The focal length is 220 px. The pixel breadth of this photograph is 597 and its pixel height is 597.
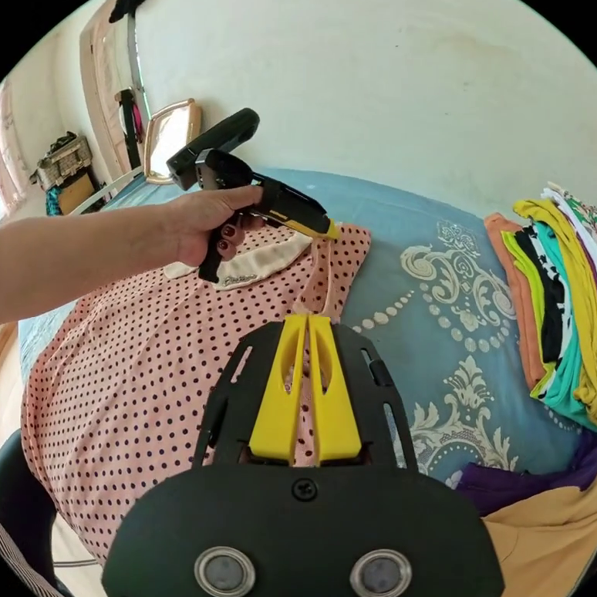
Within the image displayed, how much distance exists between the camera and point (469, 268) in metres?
0.30

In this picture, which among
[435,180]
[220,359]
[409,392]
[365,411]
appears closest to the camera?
[365,411]

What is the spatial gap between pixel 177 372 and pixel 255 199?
198 millimetres

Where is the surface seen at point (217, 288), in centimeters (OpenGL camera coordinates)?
(-11.5, 1.5, -29.5)

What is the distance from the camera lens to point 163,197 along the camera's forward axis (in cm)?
59.8

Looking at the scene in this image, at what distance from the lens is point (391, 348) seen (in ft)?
0.72

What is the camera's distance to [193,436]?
16.7 cm

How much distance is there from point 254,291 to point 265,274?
3.3 centimetres

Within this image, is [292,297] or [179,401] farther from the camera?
[292,297]

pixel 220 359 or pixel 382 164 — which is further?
pixel 382 164

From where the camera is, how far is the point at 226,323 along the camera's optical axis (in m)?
0.26

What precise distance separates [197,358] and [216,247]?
0.12 m

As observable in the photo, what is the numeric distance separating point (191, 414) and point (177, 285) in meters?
0.20

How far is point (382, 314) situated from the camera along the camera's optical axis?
0.817 ft

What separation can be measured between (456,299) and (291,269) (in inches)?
9.45

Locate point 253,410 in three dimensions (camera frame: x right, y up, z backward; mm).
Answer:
(-16, -37, -66)

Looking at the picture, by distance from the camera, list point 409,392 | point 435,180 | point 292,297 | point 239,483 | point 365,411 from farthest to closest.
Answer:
1. point 435,180
2. point 292,297
3. point 409,392
4. point 365,411
5. point 239,483

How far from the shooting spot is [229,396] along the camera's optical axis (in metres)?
0.07

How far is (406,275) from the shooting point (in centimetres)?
29.1

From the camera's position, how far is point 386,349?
0.22m

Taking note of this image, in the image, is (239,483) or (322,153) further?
(322,153)

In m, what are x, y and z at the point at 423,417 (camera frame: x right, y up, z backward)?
(0.121, -0.111, -0.165)

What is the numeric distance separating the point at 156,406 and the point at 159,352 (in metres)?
0.07
